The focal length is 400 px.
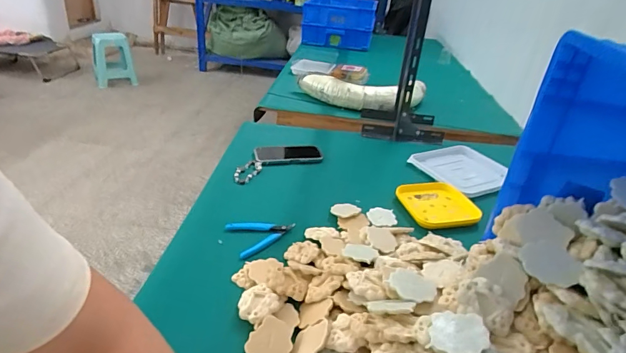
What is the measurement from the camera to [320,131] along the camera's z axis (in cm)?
117.0

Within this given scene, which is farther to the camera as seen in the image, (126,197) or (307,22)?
(307,22)

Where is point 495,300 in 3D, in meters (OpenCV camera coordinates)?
(0.208, 0.141, 0.456)

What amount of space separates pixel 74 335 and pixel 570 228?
0.545m

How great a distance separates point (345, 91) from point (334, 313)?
94.7cm

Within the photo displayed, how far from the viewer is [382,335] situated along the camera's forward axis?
0.471 meters

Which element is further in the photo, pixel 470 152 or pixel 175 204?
pixel 175 204

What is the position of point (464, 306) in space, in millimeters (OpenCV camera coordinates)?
(175, 149, 460)

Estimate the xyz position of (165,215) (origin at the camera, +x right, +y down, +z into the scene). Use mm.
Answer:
(-709, 188, 1925)

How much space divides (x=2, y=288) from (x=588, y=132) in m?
0.595

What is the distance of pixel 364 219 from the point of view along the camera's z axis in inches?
31.00

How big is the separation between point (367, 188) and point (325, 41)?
1.579 m

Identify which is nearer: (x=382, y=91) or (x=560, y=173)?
(x=560, y=173)

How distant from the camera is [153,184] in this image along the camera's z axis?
2.145 m

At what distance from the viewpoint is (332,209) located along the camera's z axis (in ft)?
2.620

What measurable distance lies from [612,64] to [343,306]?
0.433 metres

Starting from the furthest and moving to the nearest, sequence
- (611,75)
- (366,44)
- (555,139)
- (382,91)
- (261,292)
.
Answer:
(366,44)
(382,91)
(261,292)
(555,139)
(611,75)

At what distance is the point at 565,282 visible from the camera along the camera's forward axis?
1.447 ft

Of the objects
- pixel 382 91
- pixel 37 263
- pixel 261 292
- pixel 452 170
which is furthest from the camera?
pixel 382 91

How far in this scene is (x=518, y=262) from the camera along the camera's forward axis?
18.52 inches

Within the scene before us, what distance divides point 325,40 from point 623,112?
192.9 centimetres

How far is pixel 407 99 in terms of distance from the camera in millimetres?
1181

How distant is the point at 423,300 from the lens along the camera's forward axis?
51.7cm
